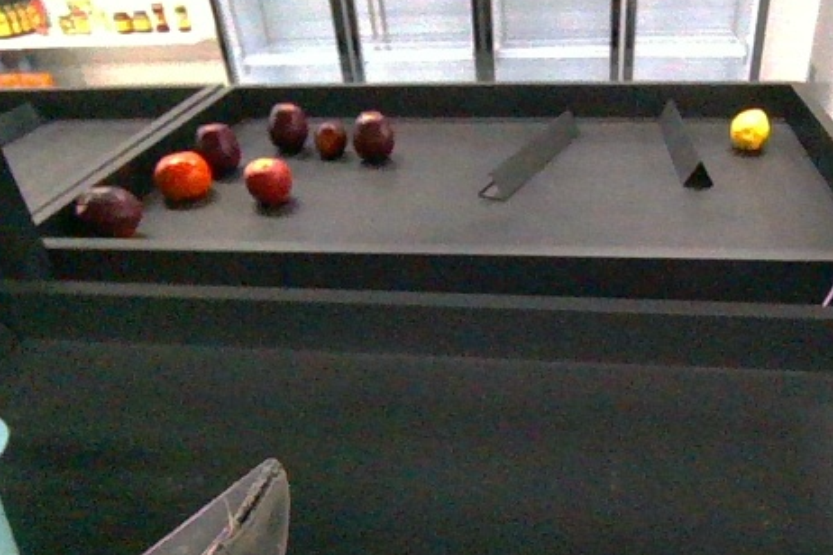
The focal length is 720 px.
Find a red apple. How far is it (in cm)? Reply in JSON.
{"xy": [372, 128], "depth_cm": 132.5}
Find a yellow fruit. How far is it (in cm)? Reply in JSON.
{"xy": [749, 125], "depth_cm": 133.5}
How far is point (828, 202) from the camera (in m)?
1.148
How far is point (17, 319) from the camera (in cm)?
86.0
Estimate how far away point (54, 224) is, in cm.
102.4
